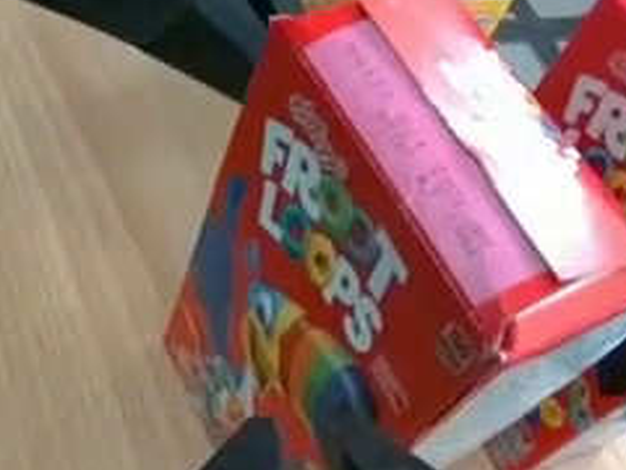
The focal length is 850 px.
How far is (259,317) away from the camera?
0.182 m

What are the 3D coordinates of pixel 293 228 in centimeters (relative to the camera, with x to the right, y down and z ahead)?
(-0.4, -0.1, 16.2)

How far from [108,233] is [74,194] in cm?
1.8

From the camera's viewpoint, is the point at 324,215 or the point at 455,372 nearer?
the point at 455,372

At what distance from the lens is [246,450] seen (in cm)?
9.0

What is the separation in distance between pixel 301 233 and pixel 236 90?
0.150ft

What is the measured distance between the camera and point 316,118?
14.8cm

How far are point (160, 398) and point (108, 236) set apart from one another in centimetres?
5.6

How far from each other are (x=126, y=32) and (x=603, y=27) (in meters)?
0.103

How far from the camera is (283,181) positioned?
161 mm

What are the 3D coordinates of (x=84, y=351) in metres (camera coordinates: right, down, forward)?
(-0.065, 0.033, 0.233)

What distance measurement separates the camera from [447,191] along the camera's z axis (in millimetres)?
135

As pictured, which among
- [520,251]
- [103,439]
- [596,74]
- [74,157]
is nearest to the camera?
[520,251]

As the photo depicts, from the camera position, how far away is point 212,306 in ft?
0.660

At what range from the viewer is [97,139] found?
0.915 feet

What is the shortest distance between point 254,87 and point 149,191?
12.1cm

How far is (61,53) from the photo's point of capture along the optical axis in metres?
0.297

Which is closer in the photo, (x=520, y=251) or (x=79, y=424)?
(x=520, y=251)

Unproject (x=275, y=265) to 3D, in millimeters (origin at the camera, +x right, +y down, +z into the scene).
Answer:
(-8, 6, 170)

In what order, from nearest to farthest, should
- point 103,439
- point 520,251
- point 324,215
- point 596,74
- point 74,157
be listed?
point 520,251 < point 324,215 < point 596,74 < point 103,439 < point 74,157

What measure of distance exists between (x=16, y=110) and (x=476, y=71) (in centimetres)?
17.7

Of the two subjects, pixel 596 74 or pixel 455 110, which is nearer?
pixel 455 110

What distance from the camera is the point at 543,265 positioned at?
0.130 metres
